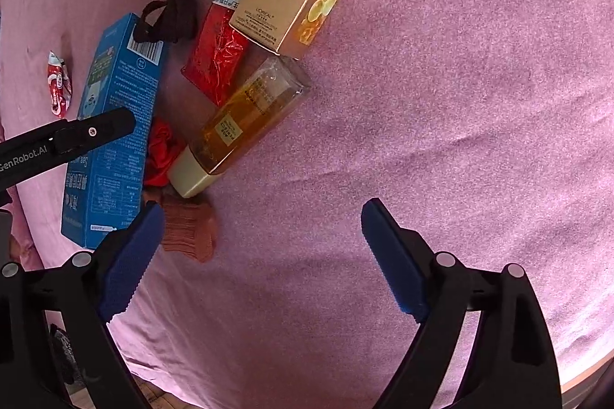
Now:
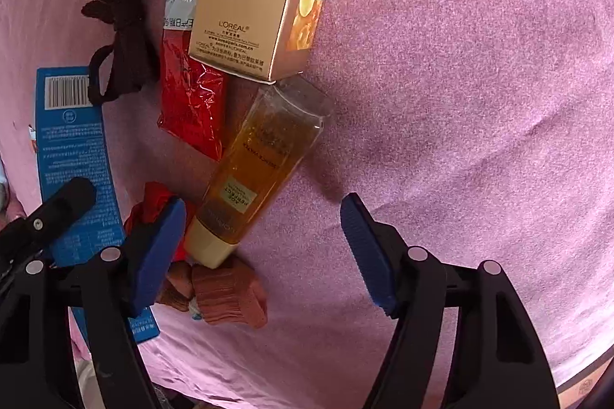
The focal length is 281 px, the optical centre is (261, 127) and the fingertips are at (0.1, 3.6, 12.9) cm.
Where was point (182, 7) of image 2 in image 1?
out of view
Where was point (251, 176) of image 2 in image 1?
[244, 117]
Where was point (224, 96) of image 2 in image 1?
[240, 60]
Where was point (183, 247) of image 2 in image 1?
[166, 174]
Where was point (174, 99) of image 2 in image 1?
[201, 54]
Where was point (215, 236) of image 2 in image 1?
[199, 165]
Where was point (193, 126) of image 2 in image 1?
[209, 77]
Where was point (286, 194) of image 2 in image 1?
[261, 148]
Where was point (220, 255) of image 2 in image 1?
[195, 185]
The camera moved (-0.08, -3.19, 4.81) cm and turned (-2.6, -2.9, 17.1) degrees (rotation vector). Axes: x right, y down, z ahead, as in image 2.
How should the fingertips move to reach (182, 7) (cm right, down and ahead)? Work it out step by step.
In image 1: out of view, so can't triangulate
Estimated depth ≈ 11.5 cm
Right of the camera ≈ -3.6 cm
Down from the camera ≈ -5.4 cm
From the fingertips = (right, down, depth) - fingertips = (-3.6, -5.4, 11.5) - (0.1, 3.6, 12.9) = (-3.7, -9.0, -1.4) cm
Between the fingers? no
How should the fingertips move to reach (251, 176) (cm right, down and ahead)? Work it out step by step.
In image 1: (244, 117)
Lens distortion: small
With the camera's turn undone = (244, 117) rotated by (2.6, 2.9, -17.1) degrees = (254, 108)
Parallax in y = 108 - 176 = -68 px
Pixels from centre = 108 - 127 = -19 px
Depth = (focal length * move down - pixels from centre * move ahead) / parallax = (281 * (-3.19) - (-19) * 4.81) / (-68) = (-896.39 - (-91.39)) / (-68) = -805 / (-68) = 11.8 cm
Right of the camera = (x - centre x) * depth / focal length = (251 - 261) * 11.8 / 281 = -0.4 cm
Down from the camera = (y - centre y) * depth / focal length = (176 - 127) * 11.8 / 281 = 2.1 cm
From the fingertips = (right, down, depth) - fingertips = (-0.4, 2.1, 11.8) - (0.1, 3.6, 12.9) = (-0.5, -1.5, -1.1) cm
Between the fingers? maybe
